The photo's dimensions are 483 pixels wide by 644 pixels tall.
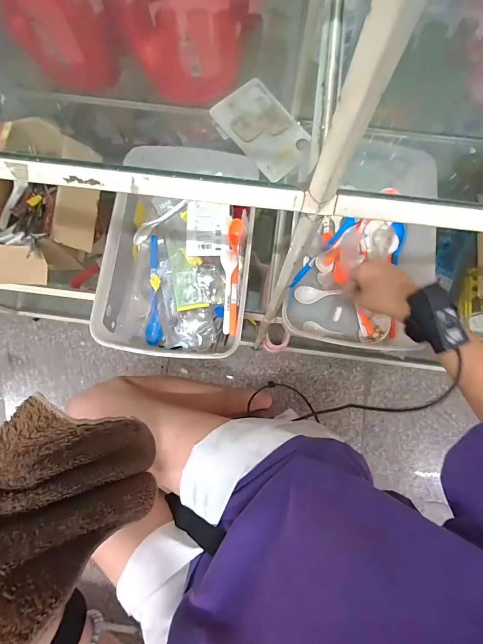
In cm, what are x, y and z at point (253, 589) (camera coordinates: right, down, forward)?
(1.2, 25.4, 29.8)

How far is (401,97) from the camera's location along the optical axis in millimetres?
761

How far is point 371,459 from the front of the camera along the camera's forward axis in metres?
0.898

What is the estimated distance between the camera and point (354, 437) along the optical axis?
2.992ft

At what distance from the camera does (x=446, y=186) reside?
64.0cm

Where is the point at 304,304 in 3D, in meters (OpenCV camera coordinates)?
(0.105, -0.030, 0.526)

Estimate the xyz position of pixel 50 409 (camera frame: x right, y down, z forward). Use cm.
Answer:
(-15.7, 7.2, 25.9)

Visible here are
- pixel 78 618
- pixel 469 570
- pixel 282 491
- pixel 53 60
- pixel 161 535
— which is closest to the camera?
pixel 469 570

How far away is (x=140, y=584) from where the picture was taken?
435 millimetres

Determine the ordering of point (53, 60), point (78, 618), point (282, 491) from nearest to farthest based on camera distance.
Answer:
1. point (78, 618)
2. point (282, 491)
3. point (53, 60)

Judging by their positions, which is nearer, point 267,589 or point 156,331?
point 267,589

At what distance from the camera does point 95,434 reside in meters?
0.353

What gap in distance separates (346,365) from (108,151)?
97.6cm

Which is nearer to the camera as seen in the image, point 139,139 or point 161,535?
point 161,535

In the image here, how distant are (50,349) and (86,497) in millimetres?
776

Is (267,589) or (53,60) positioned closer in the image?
(267,589)

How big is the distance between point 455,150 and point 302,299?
1.445 feet

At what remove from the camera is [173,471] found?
1.606 feet

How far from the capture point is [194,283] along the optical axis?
0.499 meters

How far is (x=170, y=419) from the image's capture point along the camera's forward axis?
0.518m

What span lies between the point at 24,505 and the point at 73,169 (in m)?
0.266

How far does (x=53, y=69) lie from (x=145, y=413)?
66.1cm

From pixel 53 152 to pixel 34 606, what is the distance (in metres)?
0.599
